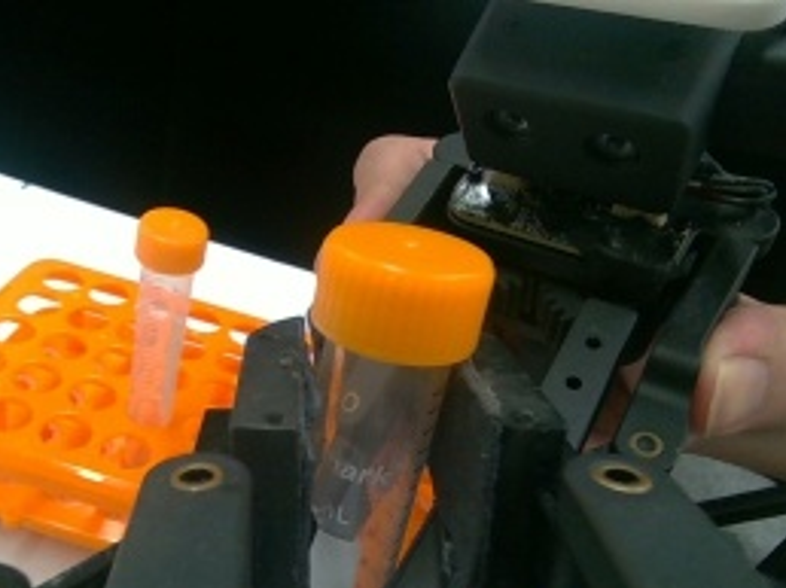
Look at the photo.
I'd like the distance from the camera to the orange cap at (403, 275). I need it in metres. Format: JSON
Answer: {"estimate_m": 0.077}
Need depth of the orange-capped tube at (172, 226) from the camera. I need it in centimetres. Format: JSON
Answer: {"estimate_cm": 19.5}
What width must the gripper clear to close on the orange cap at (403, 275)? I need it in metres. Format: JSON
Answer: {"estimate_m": 0.021}
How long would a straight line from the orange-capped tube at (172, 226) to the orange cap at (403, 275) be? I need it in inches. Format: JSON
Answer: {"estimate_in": 5.2}
